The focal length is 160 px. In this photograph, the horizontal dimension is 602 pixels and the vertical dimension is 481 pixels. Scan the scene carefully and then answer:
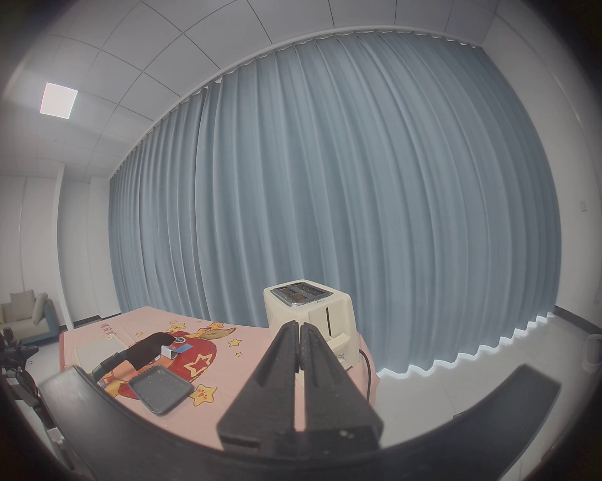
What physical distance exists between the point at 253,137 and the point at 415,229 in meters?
1.233

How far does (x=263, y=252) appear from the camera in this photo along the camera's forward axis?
103.5 centimetres

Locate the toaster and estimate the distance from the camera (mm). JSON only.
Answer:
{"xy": [309, 314], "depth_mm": 244}

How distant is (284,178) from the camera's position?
0.992 meters

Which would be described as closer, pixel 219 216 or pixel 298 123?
pixel 298 123

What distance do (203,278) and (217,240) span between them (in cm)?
33.0

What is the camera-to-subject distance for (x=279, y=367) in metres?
0.055

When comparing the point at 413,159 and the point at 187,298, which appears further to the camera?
the point at 187,298

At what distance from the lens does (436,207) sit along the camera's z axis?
0.761m

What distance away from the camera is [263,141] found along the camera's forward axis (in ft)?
3.328

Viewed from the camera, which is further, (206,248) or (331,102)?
(206,248)

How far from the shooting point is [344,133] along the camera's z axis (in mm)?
891

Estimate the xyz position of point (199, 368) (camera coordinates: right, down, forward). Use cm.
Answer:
(-24.7, 30.9, 28.8)

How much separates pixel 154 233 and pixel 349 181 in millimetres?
1952

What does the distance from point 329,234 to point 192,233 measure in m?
1.064

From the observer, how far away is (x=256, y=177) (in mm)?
1030

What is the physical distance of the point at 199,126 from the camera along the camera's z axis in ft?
3.885

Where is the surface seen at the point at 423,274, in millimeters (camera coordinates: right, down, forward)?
(712, 198, 807)
